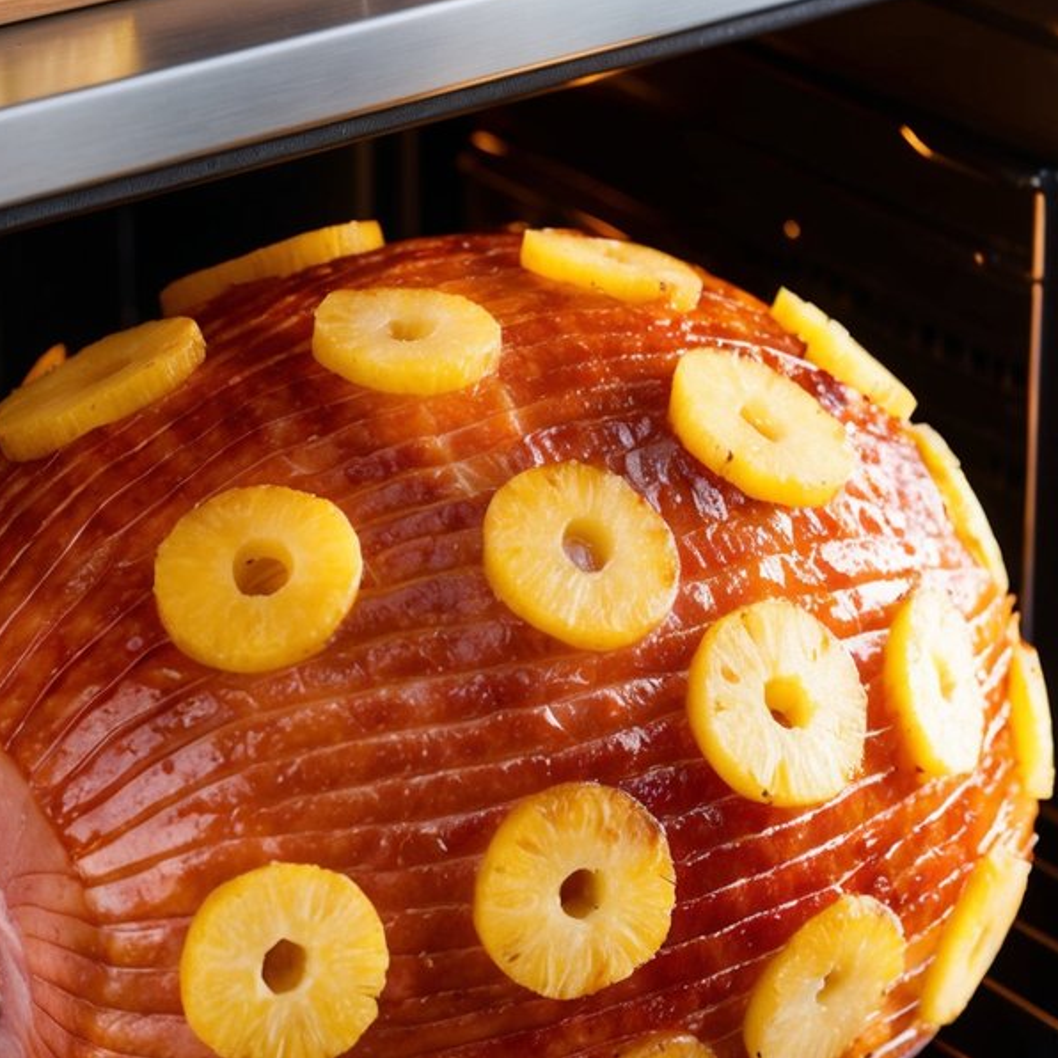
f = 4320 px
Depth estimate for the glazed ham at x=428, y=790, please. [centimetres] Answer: 115.3 centimetres
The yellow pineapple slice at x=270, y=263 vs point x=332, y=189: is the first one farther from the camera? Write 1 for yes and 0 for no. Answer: 0
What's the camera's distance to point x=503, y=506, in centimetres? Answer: 115.5 centimetres
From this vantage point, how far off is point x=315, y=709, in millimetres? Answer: 1148 millimetres
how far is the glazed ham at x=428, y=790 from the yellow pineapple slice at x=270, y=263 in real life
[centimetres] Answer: 20.4 centimetres
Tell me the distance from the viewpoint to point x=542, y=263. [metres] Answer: 1.228 metres
